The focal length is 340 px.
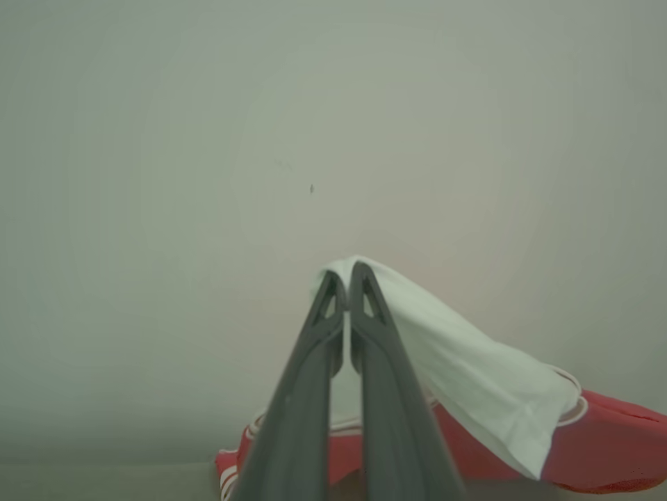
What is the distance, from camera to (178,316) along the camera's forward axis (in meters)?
0.38

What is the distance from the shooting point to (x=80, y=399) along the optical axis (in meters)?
0.37

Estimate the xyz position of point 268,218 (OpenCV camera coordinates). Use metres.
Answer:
(-0.071, -0.035, 0.374)

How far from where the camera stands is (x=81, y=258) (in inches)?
13.14

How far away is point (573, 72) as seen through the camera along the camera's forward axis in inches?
16.94

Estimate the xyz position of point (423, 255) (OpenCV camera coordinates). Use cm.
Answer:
(11.7, 0.7, 44.3)

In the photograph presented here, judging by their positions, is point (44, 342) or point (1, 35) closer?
point (1, 35)

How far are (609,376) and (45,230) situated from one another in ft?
3.11

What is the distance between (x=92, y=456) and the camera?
0.39 m

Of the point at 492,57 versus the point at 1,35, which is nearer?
the point at 1,35

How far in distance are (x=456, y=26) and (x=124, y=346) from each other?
0.51 meters

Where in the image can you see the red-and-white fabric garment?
(625, 438)

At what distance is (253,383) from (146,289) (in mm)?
174

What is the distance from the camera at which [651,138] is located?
19.57 inches

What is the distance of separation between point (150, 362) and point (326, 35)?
39.8 cm

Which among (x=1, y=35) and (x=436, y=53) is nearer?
(x=1, y=35)

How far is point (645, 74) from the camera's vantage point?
0.46 meters

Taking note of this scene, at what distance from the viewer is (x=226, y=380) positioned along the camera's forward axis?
415 millimetres
